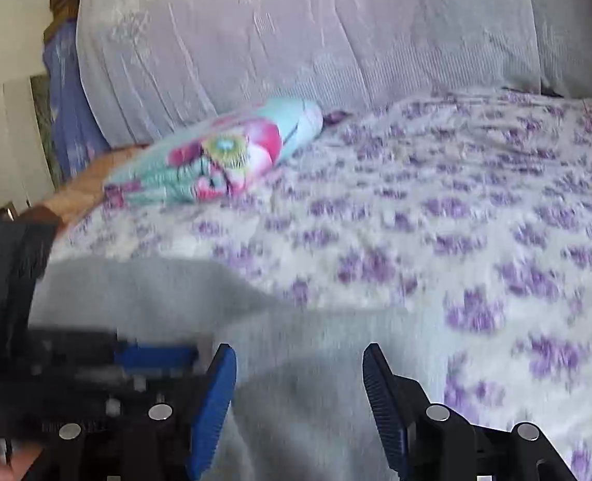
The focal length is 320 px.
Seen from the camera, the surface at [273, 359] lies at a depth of 16.2 centimetres.
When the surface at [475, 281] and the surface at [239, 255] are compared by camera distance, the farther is the surface at [239, 255].
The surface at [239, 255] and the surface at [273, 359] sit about 22.8 centimetres from each other.
